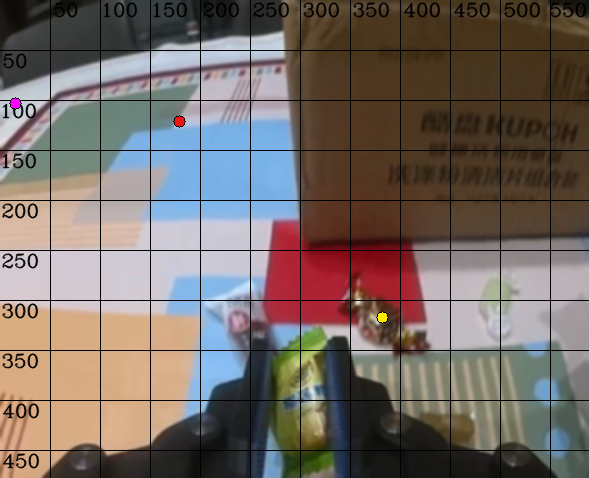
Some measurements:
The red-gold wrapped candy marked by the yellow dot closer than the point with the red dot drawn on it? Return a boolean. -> True
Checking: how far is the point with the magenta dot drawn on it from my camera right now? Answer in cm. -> Approx. 58.9 cm
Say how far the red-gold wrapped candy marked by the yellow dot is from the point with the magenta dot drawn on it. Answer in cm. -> Approx. 76.5 cm
